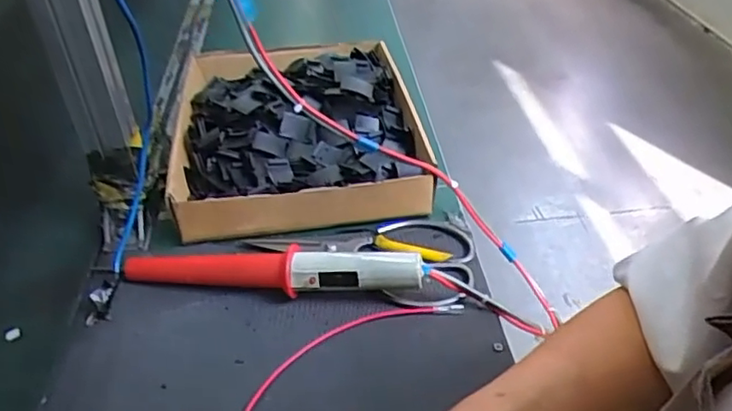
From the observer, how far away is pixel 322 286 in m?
0.497

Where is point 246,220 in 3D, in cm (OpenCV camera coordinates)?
(-10.7, 1.3, 56.0)

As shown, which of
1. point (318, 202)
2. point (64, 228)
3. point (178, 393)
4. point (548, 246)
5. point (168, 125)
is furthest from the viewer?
point (548, 246)

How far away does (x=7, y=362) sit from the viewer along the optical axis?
19.06 inches

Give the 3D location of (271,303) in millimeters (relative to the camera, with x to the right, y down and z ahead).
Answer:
(-78, 81, 513)

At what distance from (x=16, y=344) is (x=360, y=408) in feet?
0.942

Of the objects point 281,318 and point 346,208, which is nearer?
point 281,318

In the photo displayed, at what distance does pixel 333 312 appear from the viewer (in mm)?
505

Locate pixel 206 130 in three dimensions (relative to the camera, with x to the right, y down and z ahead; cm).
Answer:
(-17.0, -8.0, 65.8)

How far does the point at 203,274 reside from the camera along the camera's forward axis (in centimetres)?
52.0

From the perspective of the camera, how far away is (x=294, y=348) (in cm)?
48.7

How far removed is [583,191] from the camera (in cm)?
184.3

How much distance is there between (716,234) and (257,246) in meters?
0.373

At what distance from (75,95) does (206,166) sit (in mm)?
139

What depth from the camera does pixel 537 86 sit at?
2.360 metres

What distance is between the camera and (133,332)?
498mm

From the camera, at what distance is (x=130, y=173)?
0.571 m

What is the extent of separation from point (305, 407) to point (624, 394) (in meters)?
0.215

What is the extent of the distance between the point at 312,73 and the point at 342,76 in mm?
42

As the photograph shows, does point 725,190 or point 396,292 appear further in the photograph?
point 725,190

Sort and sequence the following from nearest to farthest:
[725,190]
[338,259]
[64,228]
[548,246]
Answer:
[338,259] < [64,228] < [548,246] < [725,190]

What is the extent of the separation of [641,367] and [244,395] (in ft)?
0.891

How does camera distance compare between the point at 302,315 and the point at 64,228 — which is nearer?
the point at 302,315
